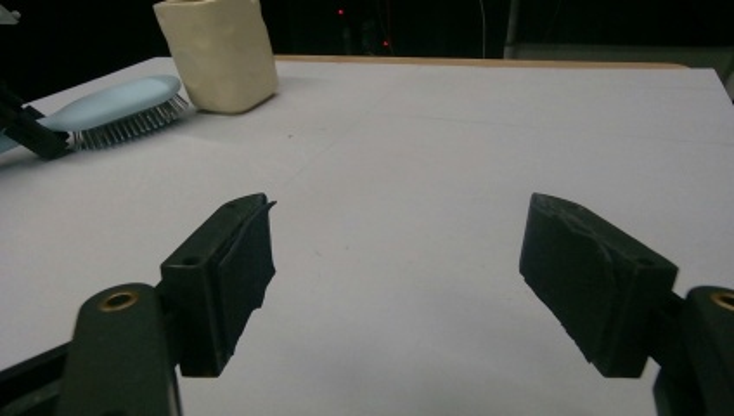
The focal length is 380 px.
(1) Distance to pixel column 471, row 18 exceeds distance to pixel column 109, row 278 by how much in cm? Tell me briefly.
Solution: By about 132.1 centimeters.
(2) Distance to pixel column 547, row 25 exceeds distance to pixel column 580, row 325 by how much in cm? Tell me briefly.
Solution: By about 137.4 centimeters.
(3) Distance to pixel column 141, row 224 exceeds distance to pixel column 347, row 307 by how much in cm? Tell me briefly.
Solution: By about 7.4 centimeters.
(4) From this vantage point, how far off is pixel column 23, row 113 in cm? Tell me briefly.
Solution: Pixel column 23, row 113 sits about 32.7 centimeters away.
